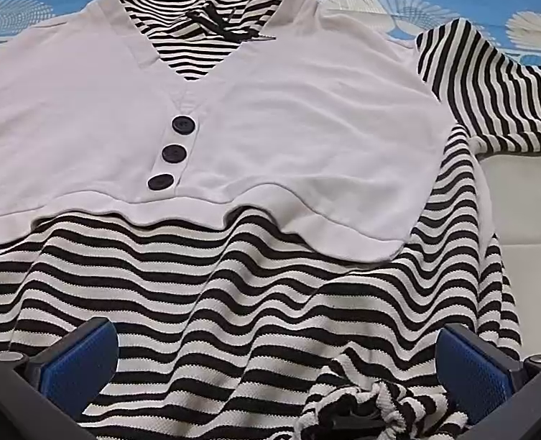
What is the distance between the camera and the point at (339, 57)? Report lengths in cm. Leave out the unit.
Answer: 57.5
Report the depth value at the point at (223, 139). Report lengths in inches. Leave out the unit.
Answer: 18.5
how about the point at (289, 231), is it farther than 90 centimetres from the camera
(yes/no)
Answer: no
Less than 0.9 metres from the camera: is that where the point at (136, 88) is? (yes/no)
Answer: yes
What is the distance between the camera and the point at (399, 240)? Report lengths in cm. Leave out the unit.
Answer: 38.4
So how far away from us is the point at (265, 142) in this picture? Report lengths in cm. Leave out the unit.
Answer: 46.6
